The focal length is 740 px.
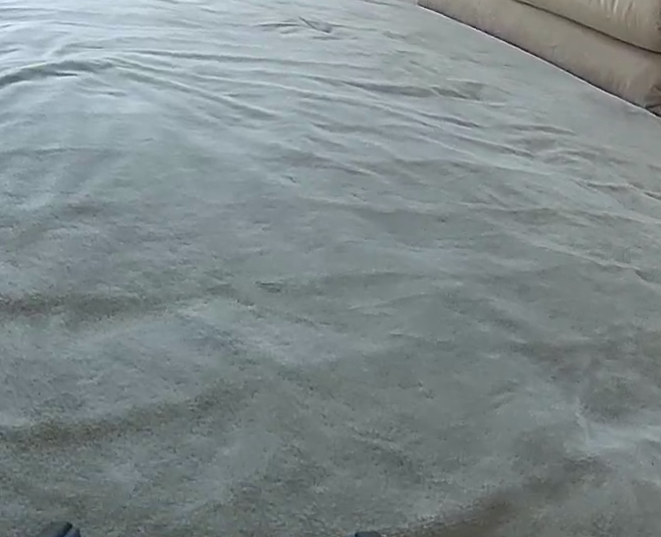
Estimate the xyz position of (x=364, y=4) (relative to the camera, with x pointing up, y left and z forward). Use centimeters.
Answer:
(43.3, -6.6, 116.6)

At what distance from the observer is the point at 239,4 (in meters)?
0.895

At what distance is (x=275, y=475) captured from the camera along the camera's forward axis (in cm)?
18.1

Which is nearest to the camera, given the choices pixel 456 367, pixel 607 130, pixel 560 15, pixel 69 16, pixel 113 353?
pixel 113 353

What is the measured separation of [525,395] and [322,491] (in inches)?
3.76

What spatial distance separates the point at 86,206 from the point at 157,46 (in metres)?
0.353

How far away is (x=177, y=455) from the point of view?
0.180 meters

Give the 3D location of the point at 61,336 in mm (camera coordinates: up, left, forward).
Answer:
(-20, 81, 213)

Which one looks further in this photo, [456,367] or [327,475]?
[456,367]

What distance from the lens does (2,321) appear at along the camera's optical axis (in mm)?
213

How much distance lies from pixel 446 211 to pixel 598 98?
64.6cm

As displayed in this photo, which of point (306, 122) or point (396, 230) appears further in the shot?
point (306, 122)

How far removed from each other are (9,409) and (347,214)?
0.670 feet

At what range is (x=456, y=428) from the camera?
0.218 m

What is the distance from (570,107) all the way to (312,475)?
709 millimetres

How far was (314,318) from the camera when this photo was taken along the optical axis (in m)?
0.259

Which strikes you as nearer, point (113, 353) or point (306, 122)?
point (113, 353)

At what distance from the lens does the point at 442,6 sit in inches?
51.97

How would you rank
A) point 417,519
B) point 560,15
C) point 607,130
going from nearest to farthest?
1. point 417,519
2. point 607,130
3. point 560,15

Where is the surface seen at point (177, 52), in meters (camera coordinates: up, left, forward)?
(0.180, 0.120, 0.586)

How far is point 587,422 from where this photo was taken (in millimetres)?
240

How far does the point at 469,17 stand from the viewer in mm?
1259

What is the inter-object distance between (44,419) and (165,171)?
0.602 feet
